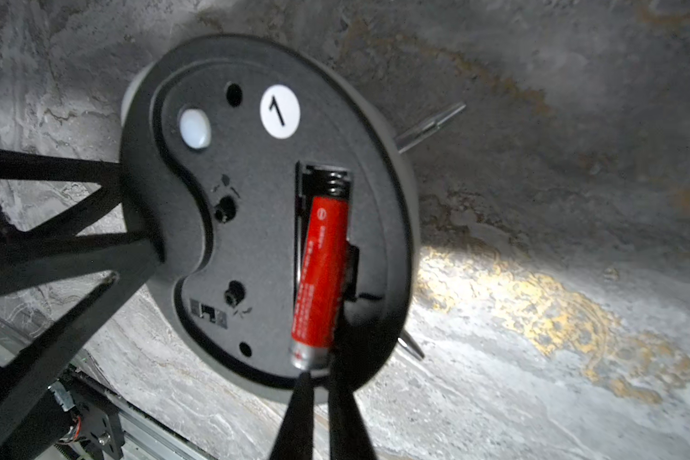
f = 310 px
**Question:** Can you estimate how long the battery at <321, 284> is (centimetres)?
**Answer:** 5.6

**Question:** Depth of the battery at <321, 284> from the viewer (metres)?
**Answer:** 0.091

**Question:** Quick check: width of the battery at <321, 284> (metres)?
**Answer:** 0.013

